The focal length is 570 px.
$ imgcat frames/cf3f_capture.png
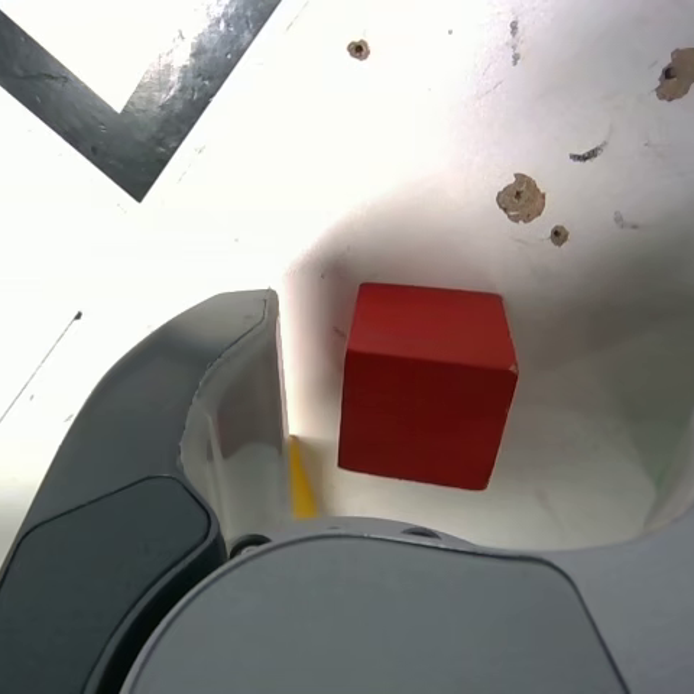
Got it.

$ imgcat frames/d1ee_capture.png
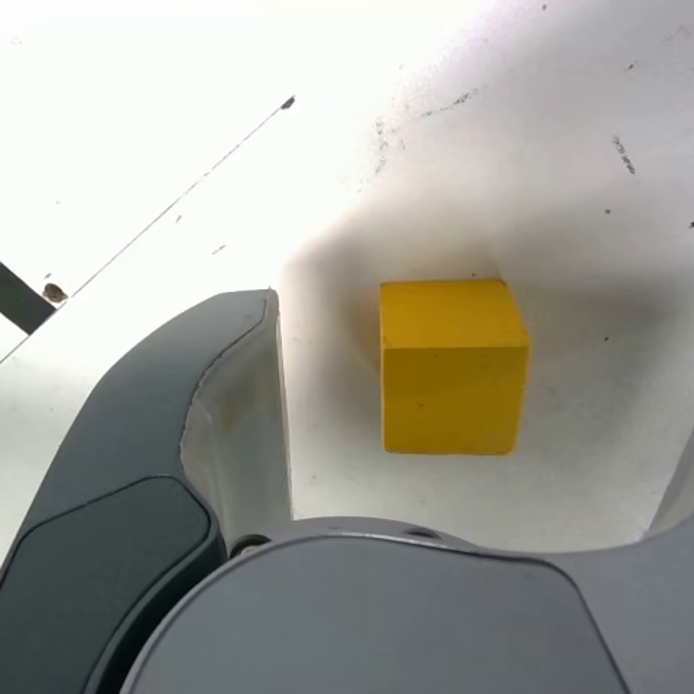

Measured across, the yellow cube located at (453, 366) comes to 4.0 cm.
